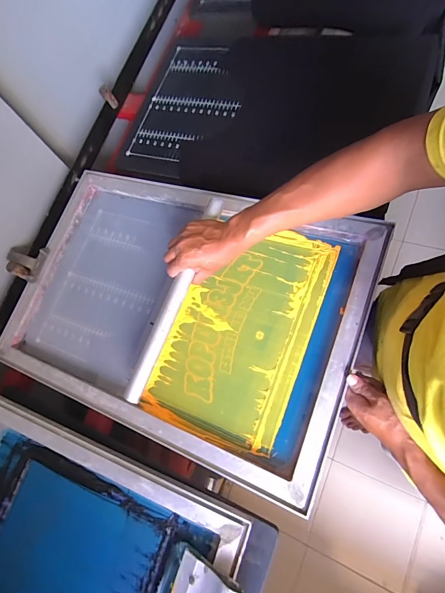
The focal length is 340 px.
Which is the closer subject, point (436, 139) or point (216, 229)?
point (436, 139)

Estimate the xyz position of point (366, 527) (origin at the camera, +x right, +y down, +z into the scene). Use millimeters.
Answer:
(466, 764, 1127)

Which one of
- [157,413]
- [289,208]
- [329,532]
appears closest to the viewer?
[289,208]

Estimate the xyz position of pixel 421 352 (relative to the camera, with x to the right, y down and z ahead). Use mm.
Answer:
(203, 59, 366)

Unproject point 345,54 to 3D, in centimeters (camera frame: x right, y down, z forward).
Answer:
(25.6, -51.6, 76.6)

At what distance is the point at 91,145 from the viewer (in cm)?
81.3

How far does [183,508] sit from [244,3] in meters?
1.084

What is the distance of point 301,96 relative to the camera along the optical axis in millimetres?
864

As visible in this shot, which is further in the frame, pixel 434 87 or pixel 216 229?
pixel 434 87

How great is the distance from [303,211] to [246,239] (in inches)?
3.43

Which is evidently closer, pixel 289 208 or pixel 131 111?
pixel 289 208

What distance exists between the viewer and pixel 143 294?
0.667m

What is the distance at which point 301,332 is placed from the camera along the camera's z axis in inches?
22.28

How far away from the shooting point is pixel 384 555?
1.095 metres

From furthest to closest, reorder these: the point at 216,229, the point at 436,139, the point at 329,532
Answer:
1. the point at 329,532
2. the point at 216,229
3. the point at 436,139

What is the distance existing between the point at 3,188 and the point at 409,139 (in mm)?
724

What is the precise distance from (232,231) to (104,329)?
34.2 cm

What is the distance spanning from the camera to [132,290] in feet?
2.219

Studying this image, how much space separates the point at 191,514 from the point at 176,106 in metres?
0.849

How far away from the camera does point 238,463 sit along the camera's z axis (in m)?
0.502

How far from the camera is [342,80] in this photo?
32.99 inches

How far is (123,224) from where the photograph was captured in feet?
2.395

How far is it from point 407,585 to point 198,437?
1036 mm
